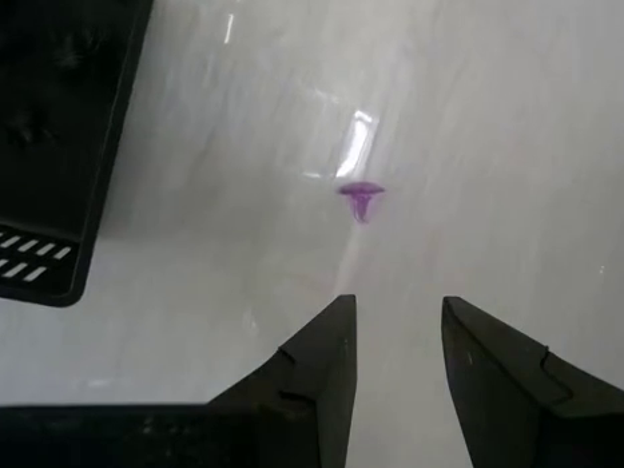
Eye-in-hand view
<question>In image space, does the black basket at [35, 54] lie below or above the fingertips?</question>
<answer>In the image, the black basket at [35, 54] is above the fingertips.</answer>
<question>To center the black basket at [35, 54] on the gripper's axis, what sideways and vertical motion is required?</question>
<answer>It's 15.6 cm to the left and 6.8 cm up.</answer>
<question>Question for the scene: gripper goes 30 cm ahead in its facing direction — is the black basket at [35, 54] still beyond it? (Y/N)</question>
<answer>N</answer>
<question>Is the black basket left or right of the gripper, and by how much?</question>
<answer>Around 15.6 cm to the left.</answer>
